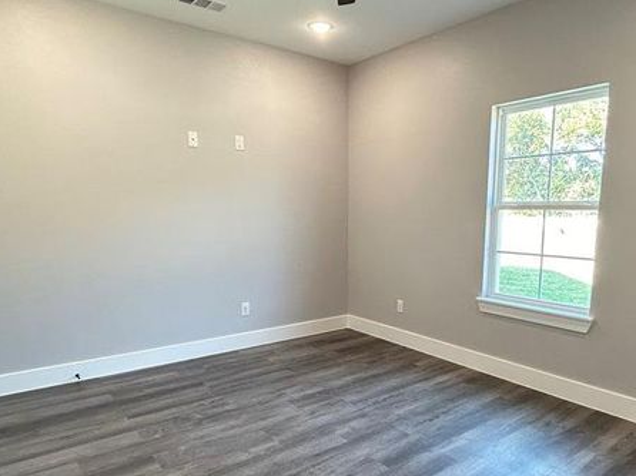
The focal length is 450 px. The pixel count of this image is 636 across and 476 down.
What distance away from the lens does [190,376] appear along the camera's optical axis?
143 inches

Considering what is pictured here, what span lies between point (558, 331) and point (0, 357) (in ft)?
12.9

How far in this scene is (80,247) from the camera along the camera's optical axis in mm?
3697

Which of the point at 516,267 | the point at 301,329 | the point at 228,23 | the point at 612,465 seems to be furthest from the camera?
the point at 301,329

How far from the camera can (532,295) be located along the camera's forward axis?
3.18m

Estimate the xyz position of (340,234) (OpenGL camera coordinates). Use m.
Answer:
(0.28, 0.01, -4.97)

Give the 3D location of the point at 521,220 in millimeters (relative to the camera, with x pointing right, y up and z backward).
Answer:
(1574, 131, -3290)

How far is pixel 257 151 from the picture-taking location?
4.41 meters

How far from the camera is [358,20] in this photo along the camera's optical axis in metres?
3.73

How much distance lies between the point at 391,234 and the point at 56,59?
291cm

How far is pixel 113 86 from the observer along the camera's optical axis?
12.5ft

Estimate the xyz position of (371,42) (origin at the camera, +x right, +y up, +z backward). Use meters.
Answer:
(0.52, 1.71, -4.20)

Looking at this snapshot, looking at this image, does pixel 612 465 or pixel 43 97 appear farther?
pixel 43 97

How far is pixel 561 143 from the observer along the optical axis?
3037 mm

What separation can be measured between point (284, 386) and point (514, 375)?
5.81 ft

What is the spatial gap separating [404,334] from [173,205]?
93.2 inches

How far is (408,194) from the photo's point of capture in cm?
423

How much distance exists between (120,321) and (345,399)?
197 centimetres

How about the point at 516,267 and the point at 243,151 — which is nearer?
the point at 516,267

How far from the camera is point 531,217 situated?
126 inches

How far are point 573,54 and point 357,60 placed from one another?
2.31m

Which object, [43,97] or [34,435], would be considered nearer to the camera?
[34,435]

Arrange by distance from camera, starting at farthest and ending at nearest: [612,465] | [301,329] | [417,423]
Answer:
[301,329] > [417,423] > [612,465]
